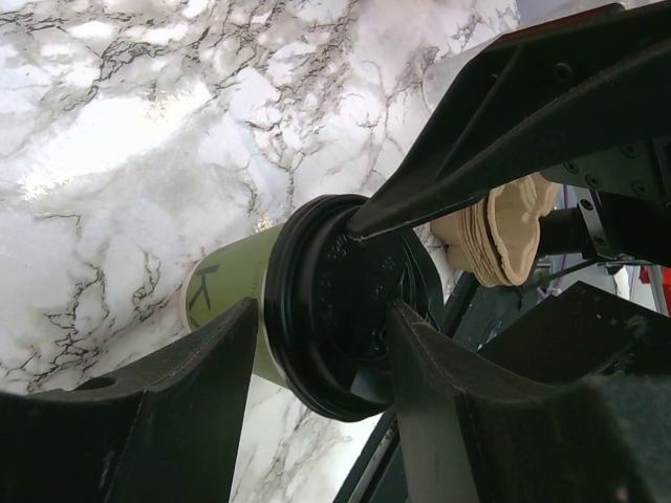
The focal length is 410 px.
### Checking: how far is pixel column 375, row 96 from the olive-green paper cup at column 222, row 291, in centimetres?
25.2 centimetres

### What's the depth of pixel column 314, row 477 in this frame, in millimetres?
283 millimetres

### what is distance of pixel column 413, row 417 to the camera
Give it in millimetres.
99 millimetres

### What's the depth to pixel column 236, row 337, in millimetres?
118 millimetres

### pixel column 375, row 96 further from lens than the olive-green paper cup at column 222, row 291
Yes

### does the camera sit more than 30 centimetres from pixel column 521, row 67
No

